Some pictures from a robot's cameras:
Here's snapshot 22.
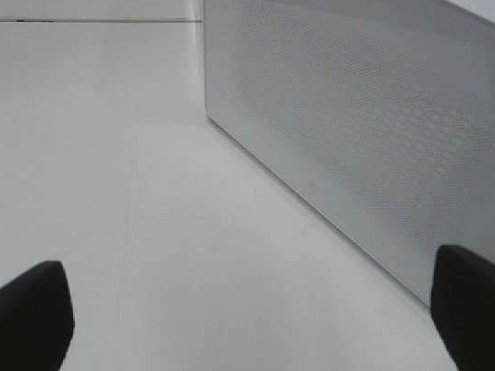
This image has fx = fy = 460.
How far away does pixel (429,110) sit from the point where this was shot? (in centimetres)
30.4 cm.
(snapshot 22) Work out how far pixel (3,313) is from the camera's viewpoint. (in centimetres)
9.3 cm.
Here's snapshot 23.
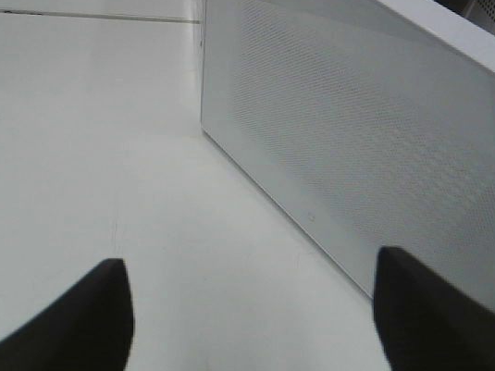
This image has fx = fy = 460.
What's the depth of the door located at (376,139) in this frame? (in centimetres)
32.0 cm.
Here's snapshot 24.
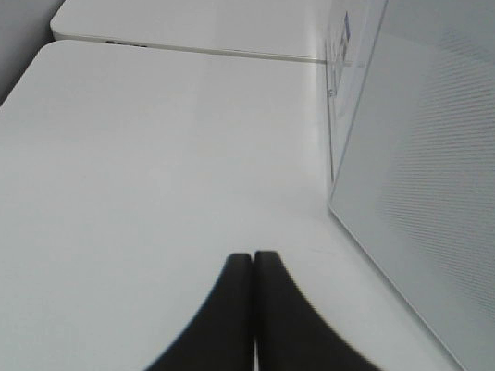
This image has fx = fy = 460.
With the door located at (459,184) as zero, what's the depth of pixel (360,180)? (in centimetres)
8.4 cm.
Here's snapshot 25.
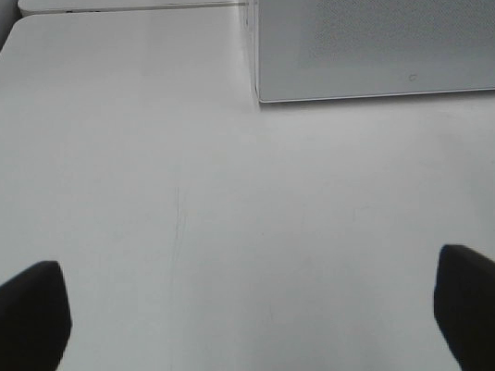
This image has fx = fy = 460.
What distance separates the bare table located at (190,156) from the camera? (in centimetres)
50.0 cm.
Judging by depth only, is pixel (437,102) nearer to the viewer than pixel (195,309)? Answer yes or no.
No.
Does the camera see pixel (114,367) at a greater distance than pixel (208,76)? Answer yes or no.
No.
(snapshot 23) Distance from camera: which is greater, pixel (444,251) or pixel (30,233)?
Pixel (30,233).
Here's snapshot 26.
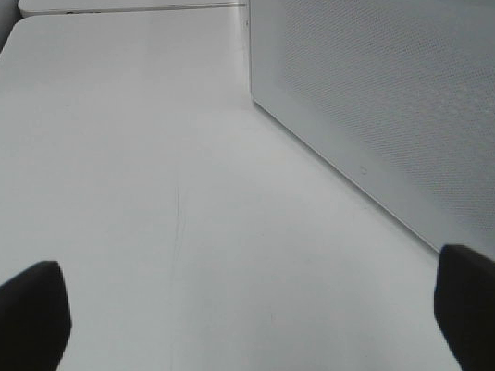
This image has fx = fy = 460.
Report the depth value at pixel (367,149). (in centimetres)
41.1 cm.
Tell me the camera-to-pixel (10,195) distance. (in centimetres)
48.0 cm.
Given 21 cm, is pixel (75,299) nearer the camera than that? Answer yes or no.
No.
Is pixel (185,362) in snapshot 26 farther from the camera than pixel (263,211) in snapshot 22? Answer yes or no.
No.
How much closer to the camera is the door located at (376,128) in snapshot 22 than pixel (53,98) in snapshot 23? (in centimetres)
20.1 cm.
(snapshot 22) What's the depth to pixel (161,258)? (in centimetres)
42.7 cm.
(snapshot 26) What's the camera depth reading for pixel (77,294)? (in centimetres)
40.6 cm.
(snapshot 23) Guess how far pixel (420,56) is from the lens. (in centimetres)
26.5 cm.
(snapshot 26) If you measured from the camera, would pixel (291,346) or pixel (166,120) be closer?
Pixel (291,346).
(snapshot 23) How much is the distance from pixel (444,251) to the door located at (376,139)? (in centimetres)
9.1 cm.
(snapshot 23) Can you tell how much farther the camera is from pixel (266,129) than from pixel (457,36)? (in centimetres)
16.9 cm.
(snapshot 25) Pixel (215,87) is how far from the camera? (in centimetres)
57.0 cm.
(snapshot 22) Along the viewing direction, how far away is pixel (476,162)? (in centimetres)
29.5 cm.
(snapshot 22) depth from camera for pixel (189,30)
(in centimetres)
68.6 cm.
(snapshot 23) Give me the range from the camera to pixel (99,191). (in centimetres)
47.0 cm.
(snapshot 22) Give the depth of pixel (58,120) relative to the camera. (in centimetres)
54.7 cm.
